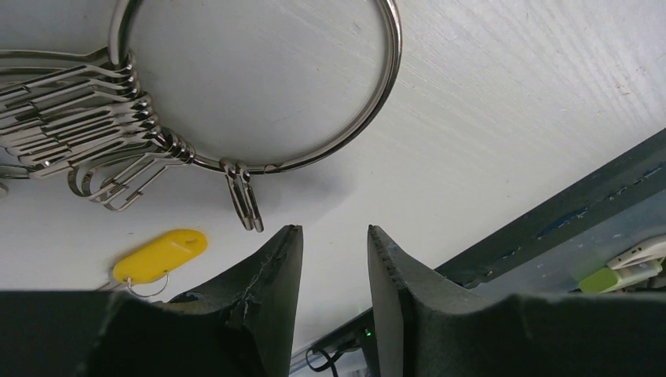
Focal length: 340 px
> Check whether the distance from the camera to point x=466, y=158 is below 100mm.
no
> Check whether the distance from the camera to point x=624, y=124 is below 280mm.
yes
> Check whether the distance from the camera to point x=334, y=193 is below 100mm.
no
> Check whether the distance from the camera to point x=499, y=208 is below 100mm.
no
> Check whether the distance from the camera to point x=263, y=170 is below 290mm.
yes
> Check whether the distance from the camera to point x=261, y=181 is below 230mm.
yes
